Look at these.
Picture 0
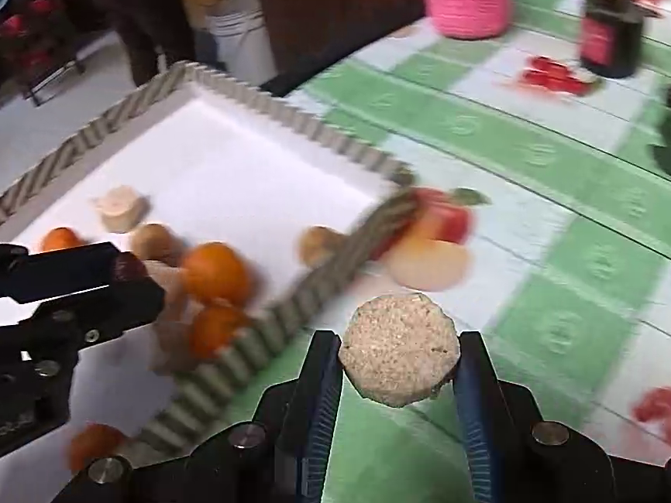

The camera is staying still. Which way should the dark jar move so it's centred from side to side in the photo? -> left
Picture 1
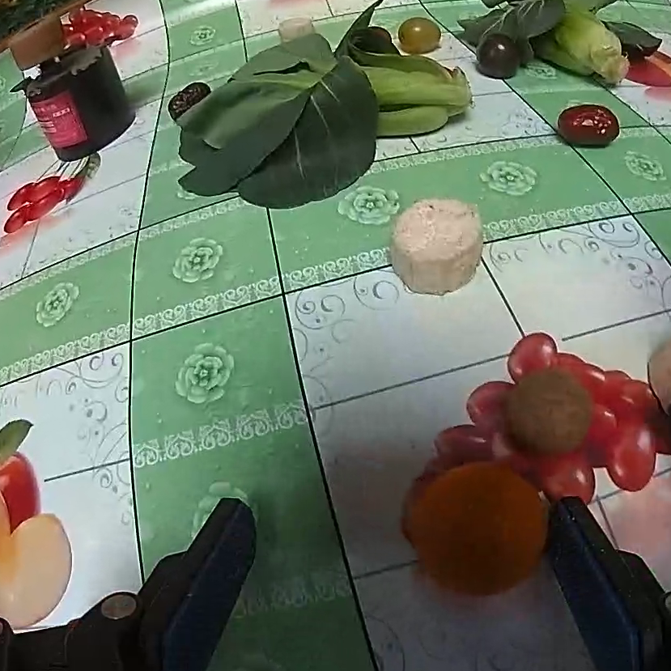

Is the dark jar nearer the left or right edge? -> left
